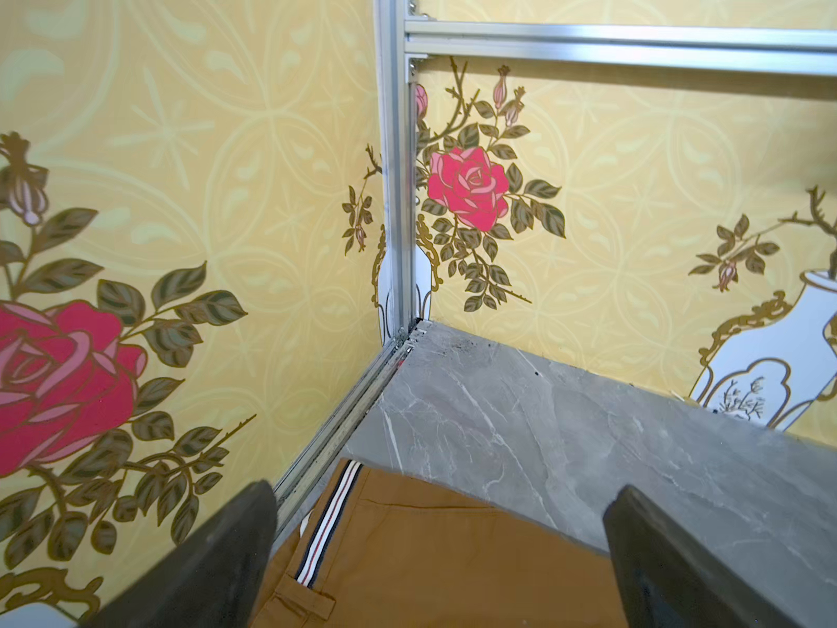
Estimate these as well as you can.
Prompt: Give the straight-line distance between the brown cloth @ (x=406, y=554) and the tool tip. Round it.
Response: It's 30 cm.

